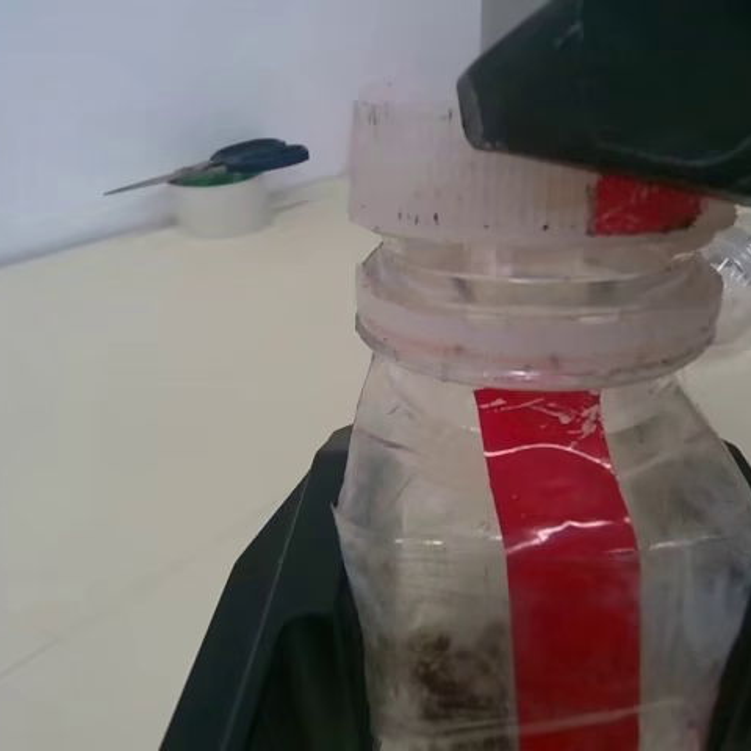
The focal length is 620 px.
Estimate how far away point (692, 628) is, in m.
0.06
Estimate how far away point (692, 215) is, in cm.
6.0
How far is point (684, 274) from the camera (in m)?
0.06
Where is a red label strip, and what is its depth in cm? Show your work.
Pixel: (568, 532)
Opposite edges: (509, 576), (637, 560)
Size in pixels = sqrt((637 - 509)**2 + (576 - 560)**2) = 129 px
Real size ~ 1.2 cm
Depth = focal length * real size / size in pixels = 620 * 1.2 / 129 = 5.8 cm
